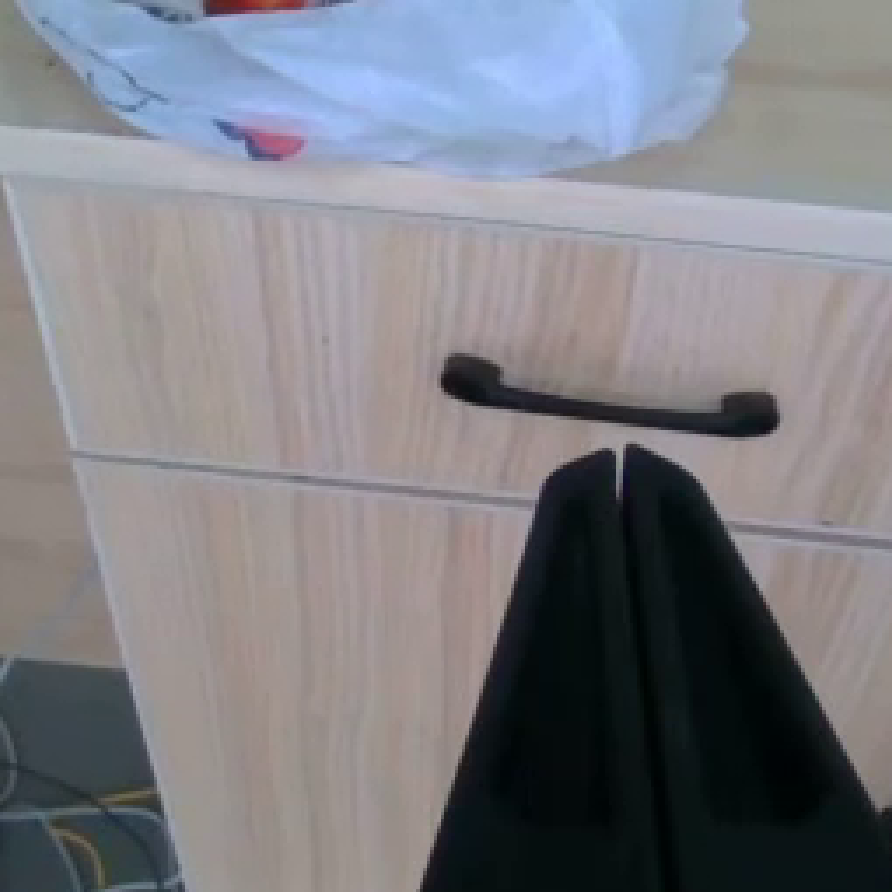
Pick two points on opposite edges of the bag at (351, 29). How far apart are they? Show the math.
Real span ~ 22.3 cm
Edge pixels: (33, 29), (746, 29)
Span in the image = 746 - 33 = 713 px
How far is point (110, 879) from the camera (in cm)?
117.0
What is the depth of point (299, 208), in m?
0.401
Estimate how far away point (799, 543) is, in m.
0.496
